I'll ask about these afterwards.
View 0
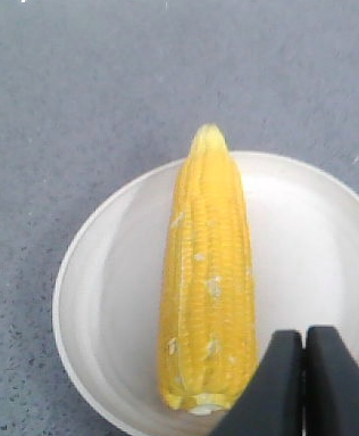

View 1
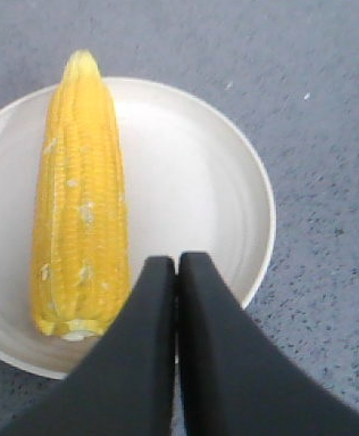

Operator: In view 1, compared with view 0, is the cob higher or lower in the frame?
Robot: higher
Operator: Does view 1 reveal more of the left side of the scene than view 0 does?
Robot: no
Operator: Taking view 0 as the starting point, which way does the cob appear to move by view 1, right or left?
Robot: left
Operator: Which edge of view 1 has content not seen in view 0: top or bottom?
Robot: bottom
